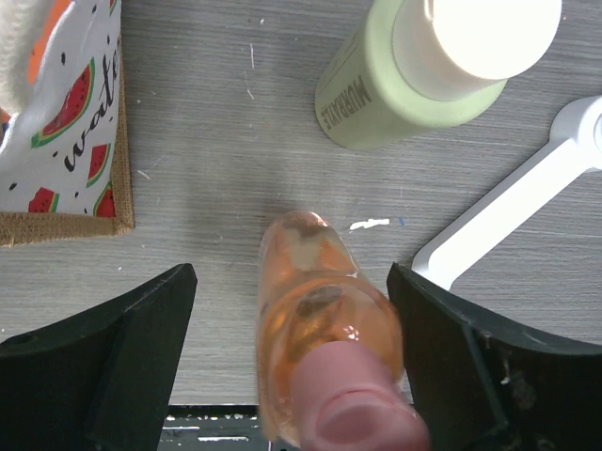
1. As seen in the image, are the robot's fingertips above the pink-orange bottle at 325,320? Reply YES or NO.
YES
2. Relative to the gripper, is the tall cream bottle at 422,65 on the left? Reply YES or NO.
NO
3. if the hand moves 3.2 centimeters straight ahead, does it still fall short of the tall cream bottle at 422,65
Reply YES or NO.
YES
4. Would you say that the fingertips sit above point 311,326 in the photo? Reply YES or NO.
YES
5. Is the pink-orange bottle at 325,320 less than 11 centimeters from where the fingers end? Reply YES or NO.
YES
